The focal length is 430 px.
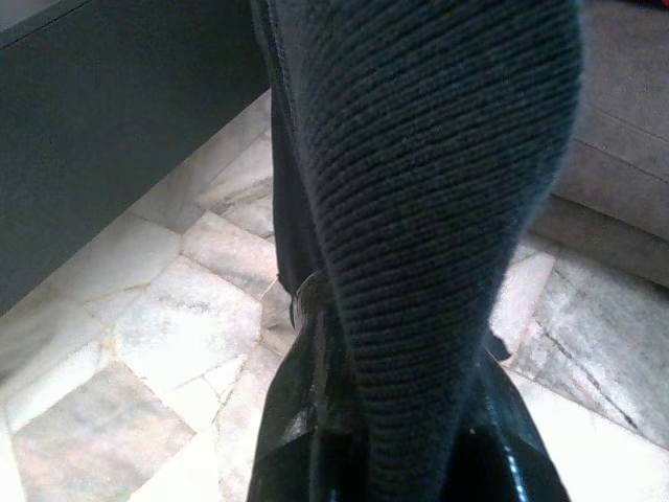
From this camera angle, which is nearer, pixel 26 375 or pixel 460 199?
pixel 460 199

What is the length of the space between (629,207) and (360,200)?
70.0cm

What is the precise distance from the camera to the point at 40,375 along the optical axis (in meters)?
0.865

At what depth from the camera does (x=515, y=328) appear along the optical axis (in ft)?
2.621

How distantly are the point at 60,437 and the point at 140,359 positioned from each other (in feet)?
0.617

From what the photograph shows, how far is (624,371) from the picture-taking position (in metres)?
0.735

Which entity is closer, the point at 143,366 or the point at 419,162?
the point at 419,162

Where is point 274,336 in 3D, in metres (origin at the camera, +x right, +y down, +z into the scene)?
(-0.125, 0.169, 0.843)

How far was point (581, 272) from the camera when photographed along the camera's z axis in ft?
2.767

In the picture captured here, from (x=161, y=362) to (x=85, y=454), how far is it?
0.197 m

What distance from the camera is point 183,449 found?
0.749 meters

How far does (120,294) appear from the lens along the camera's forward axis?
0.949 metres

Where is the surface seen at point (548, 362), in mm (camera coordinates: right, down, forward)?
(376, 200, 759)

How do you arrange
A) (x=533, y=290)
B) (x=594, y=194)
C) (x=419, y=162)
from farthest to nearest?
1. (x=533, y=290)
2. (x=594, y=194)
3. (x=419, y=162)

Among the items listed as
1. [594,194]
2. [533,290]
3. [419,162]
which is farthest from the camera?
[533,290]

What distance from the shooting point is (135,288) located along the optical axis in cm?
95.3

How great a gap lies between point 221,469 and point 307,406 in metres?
0.773

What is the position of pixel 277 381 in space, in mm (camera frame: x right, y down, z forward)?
(-10, 22, 71)

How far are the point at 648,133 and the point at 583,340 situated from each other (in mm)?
391

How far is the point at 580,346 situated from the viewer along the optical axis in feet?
2.516

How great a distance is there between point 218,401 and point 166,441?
0.111 meters

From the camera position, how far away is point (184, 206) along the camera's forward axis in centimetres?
108.0

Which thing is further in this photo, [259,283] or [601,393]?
[259,283]
